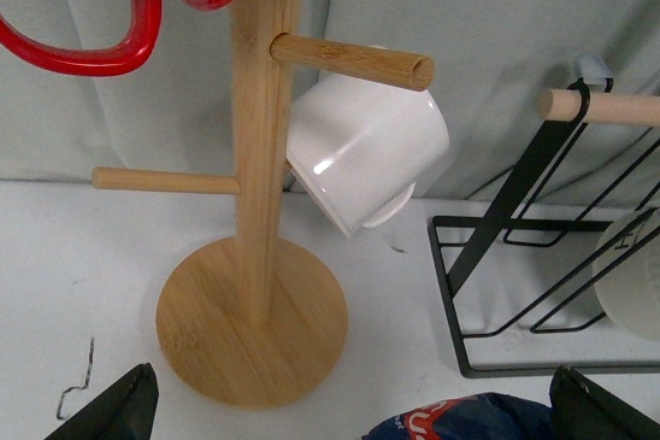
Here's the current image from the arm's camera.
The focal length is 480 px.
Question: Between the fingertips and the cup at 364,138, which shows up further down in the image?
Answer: the fingertips

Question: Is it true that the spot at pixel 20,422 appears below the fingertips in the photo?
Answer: yes

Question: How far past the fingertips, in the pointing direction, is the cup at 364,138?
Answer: about 0.132 m

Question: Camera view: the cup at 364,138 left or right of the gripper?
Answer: right

